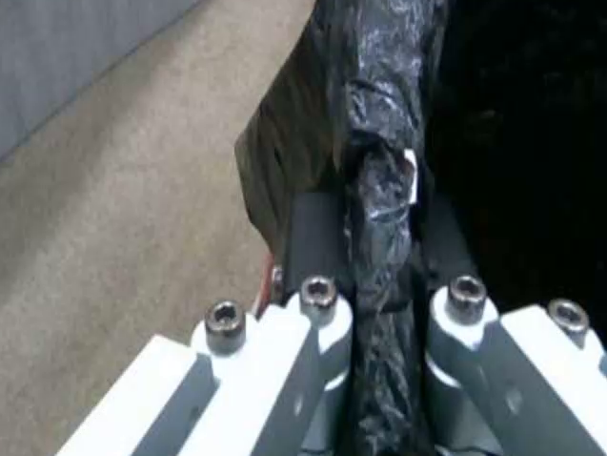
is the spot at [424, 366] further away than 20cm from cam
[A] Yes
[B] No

[B]

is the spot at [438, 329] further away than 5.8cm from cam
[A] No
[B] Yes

[B]

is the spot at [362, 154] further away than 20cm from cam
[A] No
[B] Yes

[A]

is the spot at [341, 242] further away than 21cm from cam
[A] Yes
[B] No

[B]

